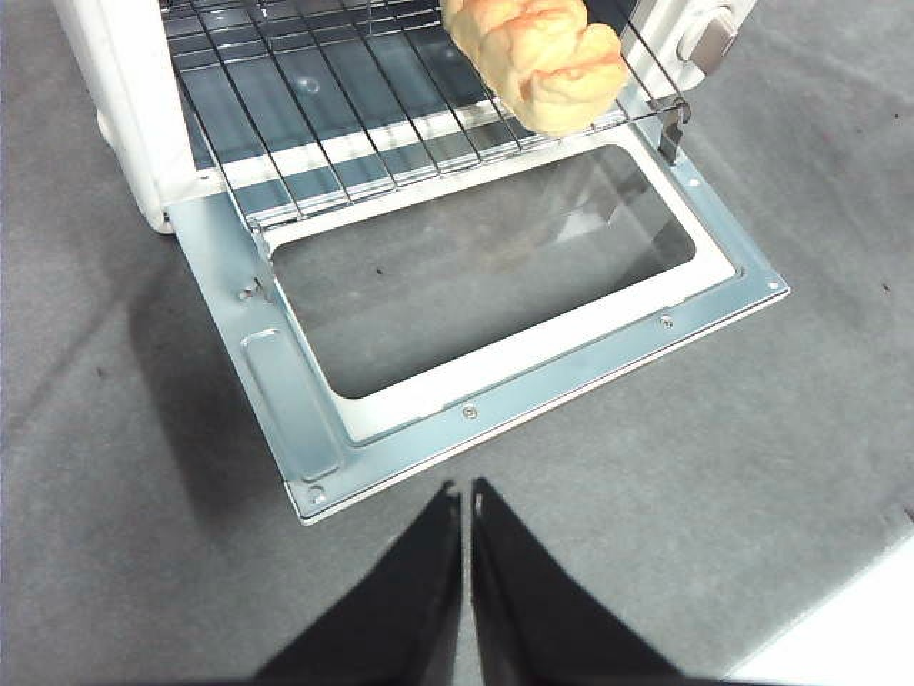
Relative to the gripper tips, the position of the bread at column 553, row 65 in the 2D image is higher.
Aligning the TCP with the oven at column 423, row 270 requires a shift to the left.
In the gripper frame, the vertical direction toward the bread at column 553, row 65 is up.
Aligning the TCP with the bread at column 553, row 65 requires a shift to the right.
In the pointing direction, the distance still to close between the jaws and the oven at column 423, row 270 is 24.4 centimeters.
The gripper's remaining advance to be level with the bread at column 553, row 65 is 21.0 centimeters.
